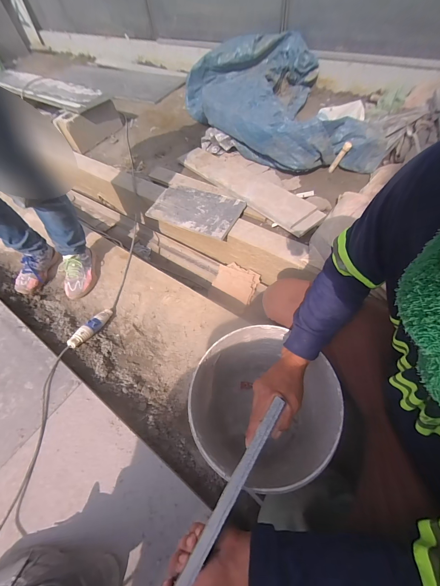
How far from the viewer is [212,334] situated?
906 millimetres

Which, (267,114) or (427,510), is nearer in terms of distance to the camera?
(427,510)

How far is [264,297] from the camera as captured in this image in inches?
23.52

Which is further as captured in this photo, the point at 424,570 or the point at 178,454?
the point at 178,454

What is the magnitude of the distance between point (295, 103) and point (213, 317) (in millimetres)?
1746

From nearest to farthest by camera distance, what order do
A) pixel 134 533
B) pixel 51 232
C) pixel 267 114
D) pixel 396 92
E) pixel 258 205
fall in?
1. pixel 134 533
2. pixel 51 232
3. pixel 258 205
4. pixel 267 114
5. pixel 396 92

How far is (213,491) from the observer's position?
1.983 ft

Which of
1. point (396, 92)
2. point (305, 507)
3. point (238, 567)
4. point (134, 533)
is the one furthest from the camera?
point (396, 92)

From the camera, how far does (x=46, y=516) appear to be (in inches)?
22.55

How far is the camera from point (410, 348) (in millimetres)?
335

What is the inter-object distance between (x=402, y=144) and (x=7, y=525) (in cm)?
201.2

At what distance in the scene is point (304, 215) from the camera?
1.05 metres

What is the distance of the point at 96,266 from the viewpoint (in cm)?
111.3

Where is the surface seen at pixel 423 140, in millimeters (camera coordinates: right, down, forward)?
(957, -717, 1154)

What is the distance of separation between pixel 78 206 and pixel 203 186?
3.108ft

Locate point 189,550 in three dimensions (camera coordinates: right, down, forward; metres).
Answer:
(-0.043, 0.361, 0.345)

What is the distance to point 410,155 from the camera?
1.15 meters

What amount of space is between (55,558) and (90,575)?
0.324 ft

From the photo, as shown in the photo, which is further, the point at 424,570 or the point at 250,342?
the point at 250,342

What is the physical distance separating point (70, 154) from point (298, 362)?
1823 mm

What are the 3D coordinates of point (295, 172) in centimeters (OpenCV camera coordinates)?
(38.8, -61.6, 125.4)

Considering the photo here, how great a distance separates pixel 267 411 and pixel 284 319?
223 millimetres

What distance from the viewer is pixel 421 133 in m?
1.17
